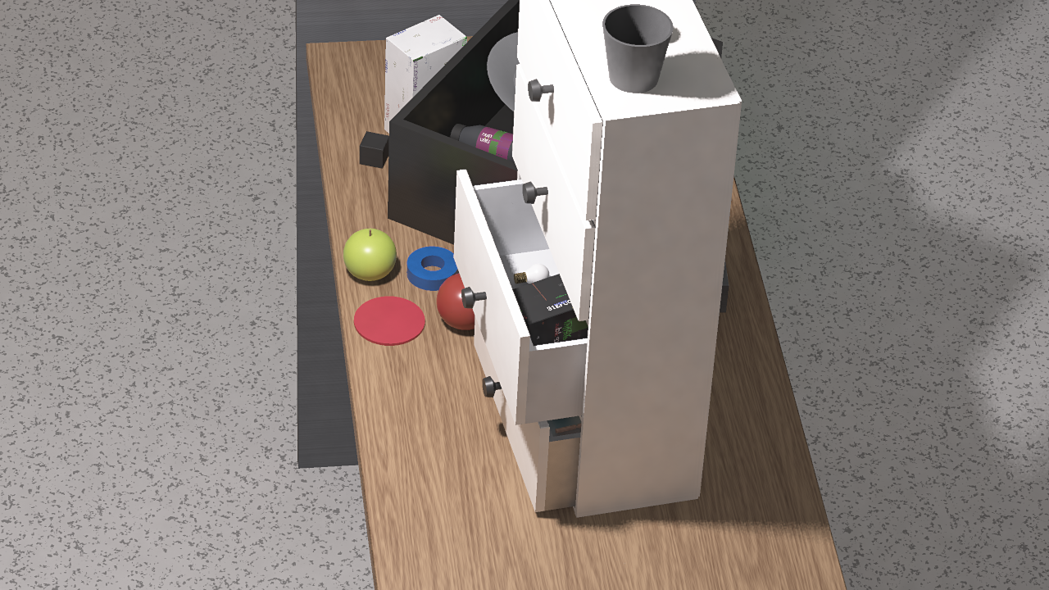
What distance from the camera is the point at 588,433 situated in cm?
411.7

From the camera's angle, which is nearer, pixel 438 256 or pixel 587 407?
pixel 587 407

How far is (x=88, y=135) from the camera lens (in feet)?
20.313

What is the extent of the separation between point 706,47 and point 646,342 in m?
0.375

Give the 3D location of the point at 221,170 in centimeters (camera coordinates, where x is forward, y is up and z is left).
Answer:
(613.3, 22.7, 55.1)

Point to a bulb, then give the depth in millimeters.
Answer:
[532, 274], 4266 millimeters

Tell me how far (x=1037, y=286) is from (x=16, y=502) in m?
1.842

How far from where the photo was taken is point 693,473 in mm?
4210

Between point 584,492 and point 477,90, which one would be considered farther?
point 477,90

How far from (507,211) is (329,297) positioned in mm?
1084

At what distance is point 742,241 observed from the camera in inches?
182.08

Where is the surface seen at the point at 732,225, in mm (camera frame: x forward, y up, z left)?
(4649, 96, -287)

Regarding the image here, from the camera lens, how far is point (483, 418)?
4.338 meters

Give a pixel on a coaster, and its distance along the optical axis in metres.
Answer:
[389, 320], 4.466 metres

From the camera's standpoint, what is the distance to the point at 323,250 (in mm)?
5253

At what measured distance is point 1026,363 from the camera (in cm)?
582.8

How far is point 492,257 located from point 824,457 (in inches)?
65.06

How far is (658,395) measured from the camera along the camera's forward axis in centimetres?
410.3

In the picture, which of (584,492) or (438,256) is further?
(438,256)
